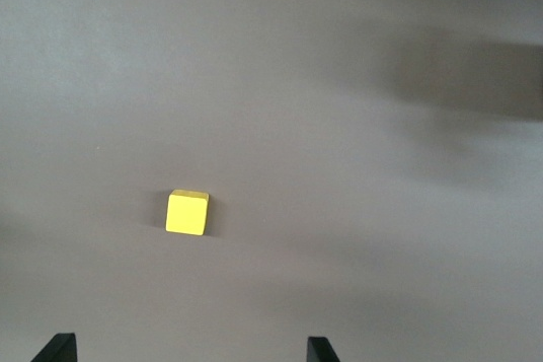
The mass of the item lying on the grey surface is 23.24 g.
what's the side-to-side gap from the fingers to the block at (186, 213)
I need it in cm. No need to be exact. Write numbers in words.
Three centimetres to the left.
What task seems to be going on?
probably picking something up
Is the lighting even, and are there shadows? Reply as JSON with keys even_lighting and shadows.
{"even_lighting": false, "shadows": true}
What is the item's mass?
23.24 g
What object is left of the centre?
a yellow cube
